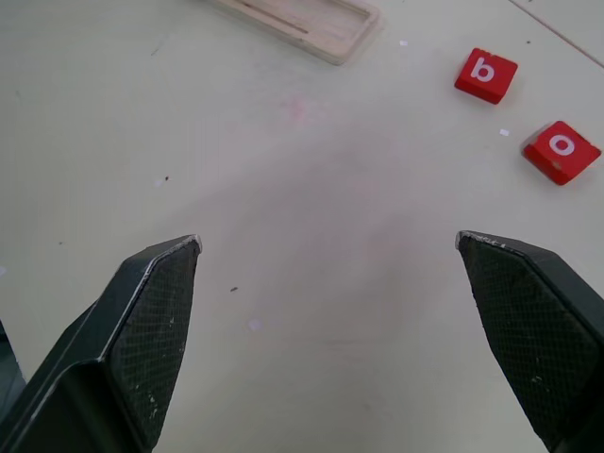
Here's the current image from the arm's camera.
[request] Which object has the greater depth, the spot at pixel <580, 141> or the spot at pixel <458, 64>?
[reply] spot at pixel <458, 64>
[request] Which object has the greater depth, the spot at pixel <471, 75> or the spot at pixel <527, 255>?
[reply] spot at pixel <471, 75>
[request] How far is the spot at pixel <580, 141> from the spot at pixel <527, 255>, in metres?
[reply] 0.183
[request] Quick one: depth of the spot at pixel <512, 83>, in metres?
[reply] 0.233
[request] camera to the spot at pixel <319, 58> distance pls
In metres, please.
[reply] 0.247
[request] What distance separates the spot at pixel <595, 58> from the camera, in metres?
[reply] 0.238
